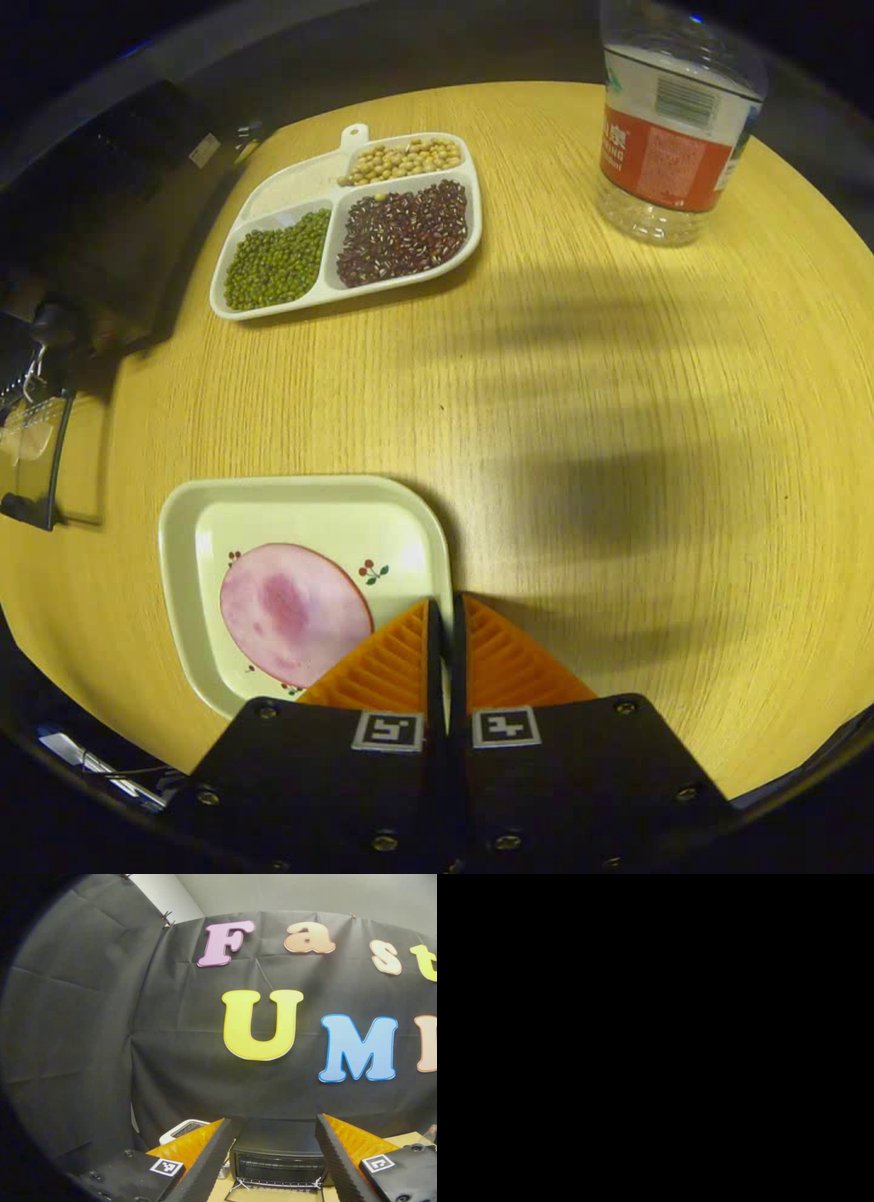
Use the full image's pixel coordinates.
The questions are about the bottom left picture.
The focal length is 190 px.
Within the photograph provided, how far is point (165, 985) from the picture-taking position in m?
0.951

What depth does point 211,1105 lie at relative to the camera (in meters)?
0.789

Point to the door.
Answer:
(274, 1198)

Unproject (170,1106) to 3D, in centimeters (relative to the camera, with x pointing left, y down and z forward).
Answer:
(26.5, 39.0, 87.8)

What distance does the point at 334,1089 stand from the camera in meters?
0.605

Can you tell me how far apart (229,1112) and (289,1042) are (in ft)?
1.435

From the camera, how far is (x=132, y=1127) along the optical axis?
0.888 meters

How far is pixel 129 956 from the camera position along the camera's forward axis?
0.848m

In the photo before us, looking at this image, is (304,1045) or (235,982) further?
(235,982)

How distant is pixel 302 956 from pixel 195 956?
567mm

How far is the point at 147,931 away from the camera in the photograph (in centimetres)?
92.1

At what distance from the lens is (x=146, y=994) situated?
3.152 ft

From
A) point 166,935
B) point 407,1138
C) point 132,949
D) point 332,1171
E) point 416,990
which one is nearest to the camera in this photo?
point 332,1171

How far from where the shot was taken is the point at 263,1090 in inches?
27.93

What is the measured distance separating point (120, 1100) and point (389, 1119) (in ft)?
4.287

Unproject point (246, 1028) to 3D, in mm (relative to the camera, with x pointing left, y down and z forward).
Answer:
(-116, -45, 763)

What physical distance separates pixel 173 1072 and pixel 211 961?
0.651 metres

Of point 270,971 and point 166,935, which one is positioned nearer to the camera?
point 270,971
